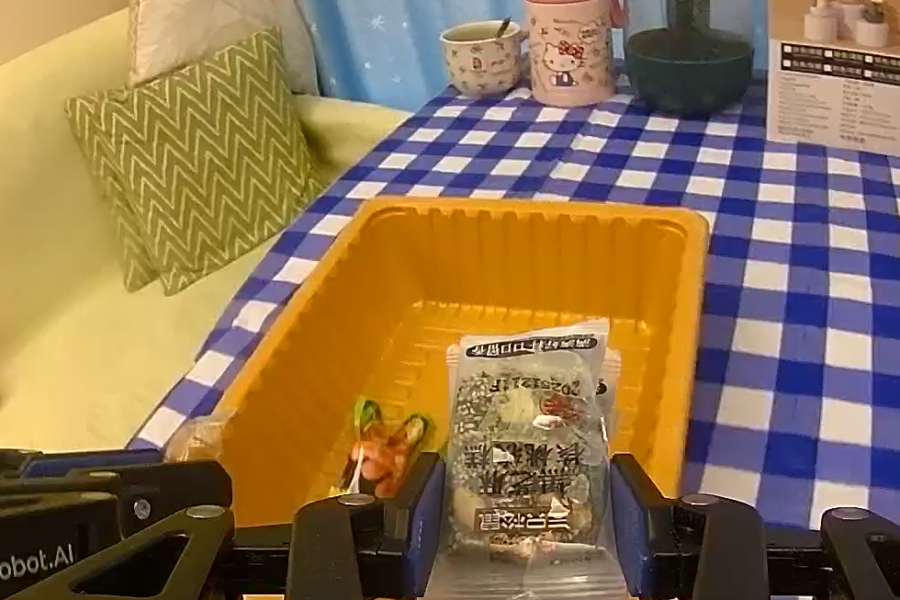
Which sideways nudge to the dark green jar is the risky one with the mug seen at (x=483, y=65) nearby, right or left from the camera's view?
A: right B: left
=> B
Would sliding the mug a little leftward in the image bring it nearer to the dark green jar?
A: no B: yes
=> A
